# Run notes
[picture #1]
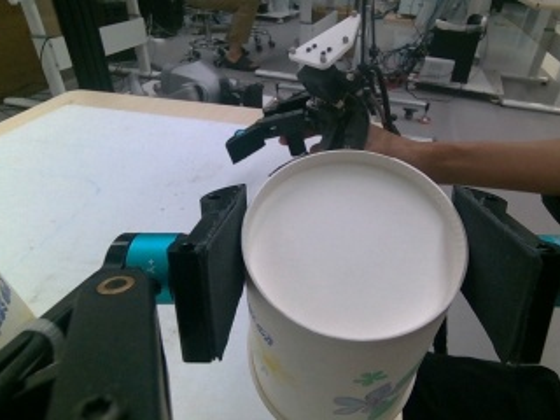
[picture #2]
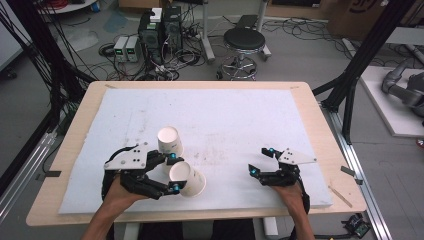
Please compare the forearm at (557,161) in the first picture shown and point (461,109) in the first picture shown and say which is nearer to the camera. forearm at (557,161) in the first picture shown
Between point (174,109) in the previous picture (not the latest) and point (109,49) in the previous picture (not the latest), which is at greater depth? point (109,49) in the previous picture (not the latest)
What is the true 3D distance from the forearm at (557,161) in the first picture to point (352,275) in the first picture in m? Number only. 0.361
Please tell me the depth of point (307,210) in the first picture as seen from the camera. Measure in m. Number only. 0.090
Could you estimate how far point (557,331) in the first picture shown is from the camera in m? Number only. 0.991
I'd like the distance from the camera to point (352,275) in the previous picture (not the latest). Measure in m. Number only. 0.080
